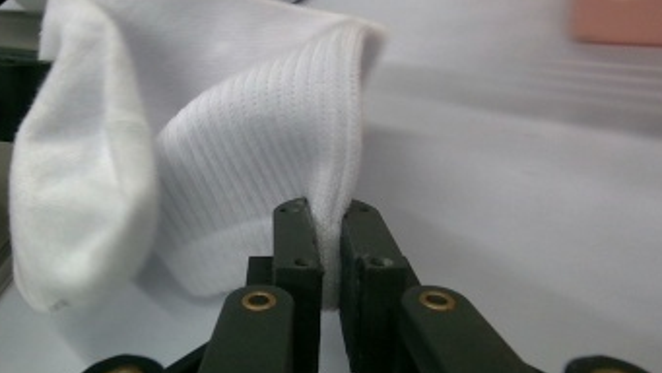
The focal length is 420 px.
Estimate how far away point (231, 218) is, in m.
0.109
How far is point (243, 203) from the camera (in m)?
0.105
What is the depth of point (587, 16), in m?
0.122
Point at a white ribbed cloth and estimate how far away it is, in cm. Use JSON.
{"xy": [191, 127], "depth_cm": 9.7}
